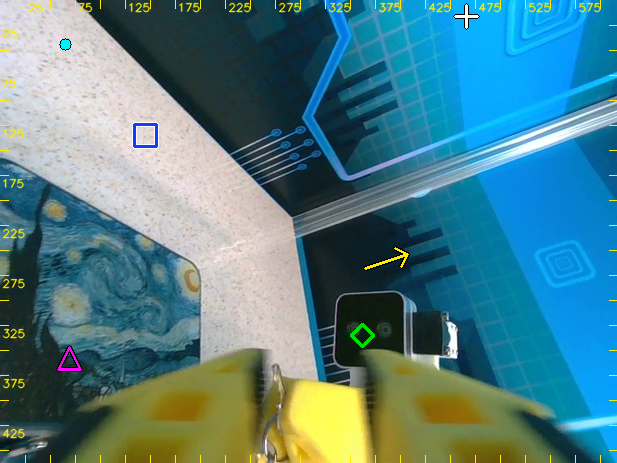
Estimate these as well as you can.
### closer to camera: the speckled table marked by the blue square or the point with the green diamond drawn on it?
the point with the green diamond drawn on it

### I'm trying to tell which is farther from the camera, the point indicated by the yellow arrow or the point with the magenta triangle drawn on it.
the point indicated by the yellow arrow

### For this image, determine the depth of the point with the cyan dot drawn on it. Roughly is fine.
37 centimetres

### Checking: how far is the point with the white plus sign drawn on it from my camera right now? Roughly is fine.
53 centimetres

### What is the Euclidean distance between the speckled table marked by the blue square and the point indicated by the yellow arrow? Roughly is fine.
55 centimetres

